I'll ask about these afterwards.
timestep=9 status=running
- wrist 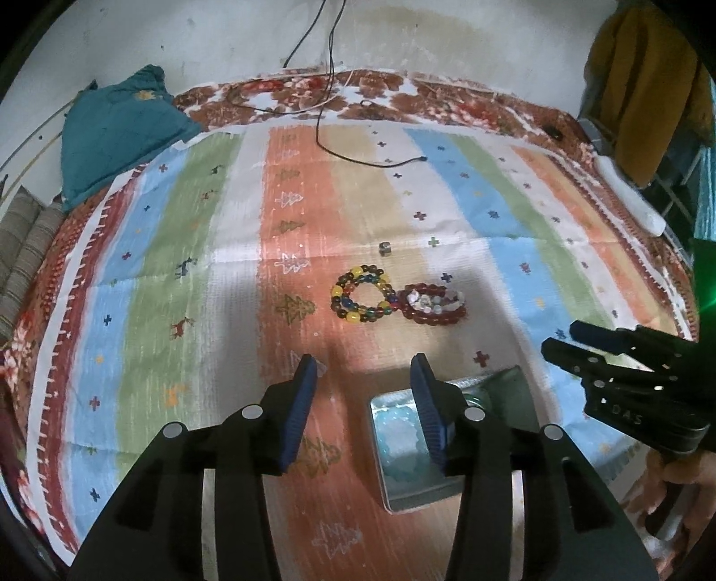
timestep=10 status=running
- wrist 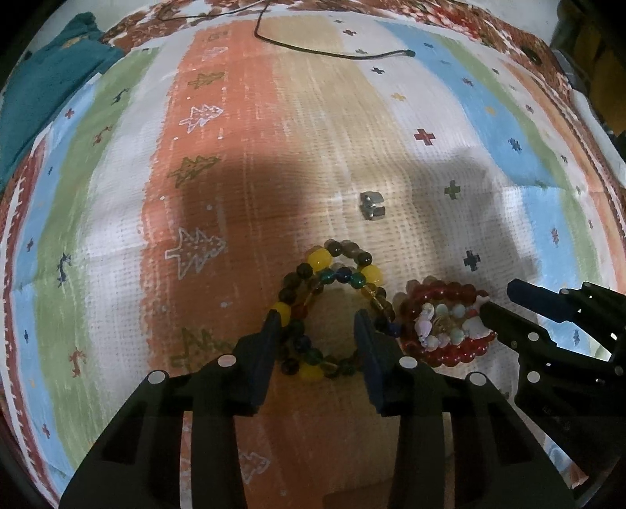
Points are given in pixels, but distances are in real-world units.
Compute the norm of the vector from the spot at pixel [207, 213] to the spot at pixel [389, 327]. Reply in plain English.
Just about 13.4 cm.
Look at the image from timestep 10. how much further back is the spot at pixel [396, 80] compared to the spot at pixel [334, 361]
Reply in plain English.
The spot at pixel [396, 80] is farther by 7.6 cm.
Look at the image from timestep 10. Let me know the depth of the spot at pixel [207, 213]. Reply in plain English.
Approximately 14.6 cm.
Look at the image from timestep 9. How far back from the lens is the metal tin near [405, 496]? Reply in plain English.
19.6 cm from the camera.
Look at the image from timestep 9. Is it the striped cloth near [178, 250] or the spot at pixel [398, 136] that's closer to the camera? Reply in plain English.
That would be the striped cloth near [178, 250].
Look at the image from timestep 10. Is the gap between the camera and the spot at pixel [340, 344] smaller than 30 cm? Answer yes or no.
yes
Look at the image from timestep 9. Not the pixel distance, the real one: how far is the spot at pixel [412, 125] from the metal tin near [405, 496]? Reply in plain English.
Estimated: 75.0 cm.
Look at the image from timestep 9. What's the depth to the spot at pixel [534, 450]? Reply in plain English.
That's 6.0 cm.
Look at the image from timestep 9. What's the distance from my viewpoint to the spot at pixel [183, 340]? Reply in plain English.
I'd say 25.4 cm.
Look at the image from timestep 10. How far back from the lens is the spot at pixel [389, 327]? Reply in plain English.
13.0 cm from the camera.
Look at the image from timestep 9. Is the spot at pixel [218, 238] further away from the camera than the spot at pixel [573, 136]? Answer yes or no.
no
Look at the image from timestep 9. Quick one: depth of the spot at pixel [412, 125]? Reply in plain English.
It's 60.7 cm away.
